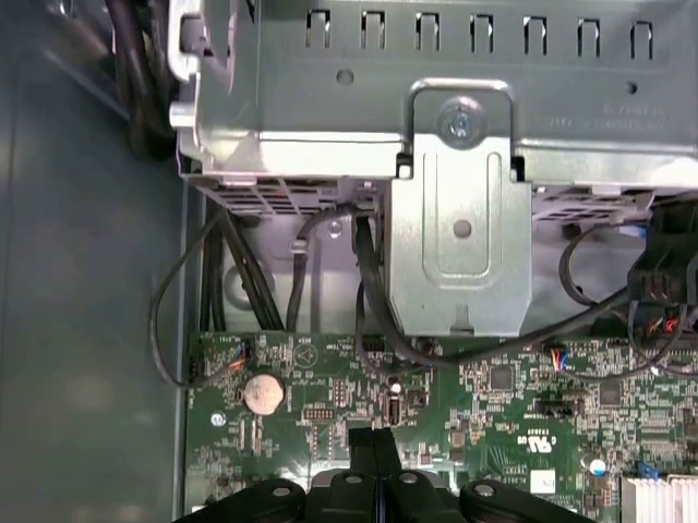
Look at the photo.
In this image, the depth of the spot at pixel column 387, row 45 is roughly 15 cm.
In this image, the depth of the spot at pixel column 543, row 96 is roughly 15 cm.
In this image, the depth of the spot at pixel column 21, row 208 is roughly 11 cm.
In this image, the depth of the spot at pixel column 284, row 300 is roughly 24 cm.
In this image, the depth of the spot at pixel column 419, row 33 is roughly 15 cm.
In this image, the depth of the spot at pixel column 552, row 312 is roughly 24 cm.
